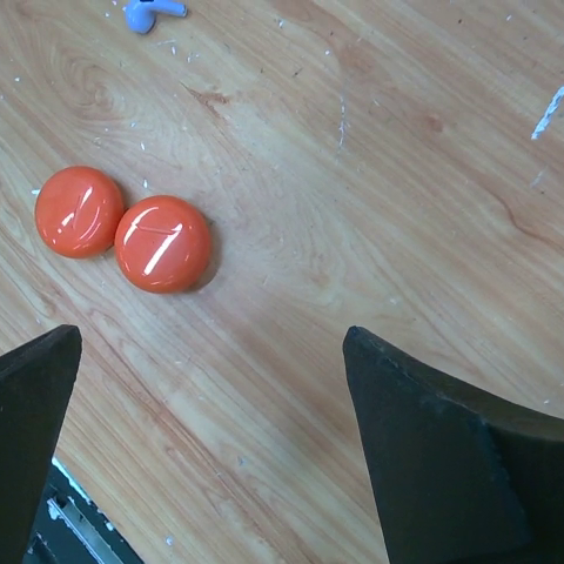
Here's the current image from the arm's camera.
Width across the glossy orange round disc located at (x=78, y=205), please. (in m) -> 0.046 metres
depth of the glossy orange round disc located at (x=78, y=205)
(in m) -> 0.234 metres
